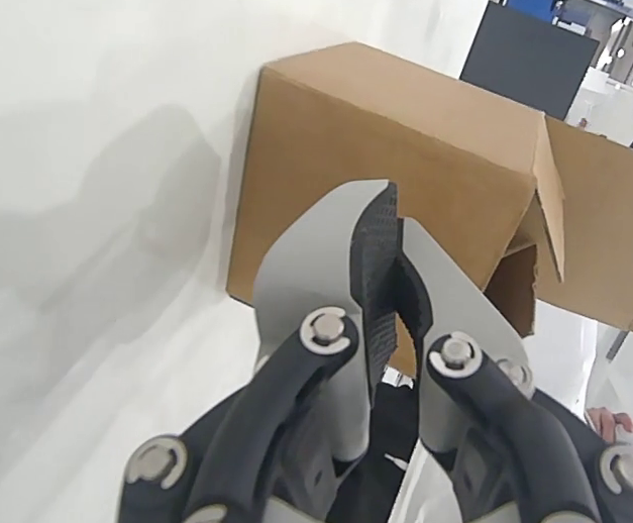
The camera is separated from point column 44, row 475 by 12.3 centimeters.
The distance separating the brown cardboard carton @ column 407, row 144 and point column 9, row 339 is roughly 9.8 centimeters.
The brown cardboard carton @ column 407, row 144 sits 13.0 centimeters from the camera.
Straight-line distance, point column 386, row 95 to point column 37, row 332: 10.7 centimeters.
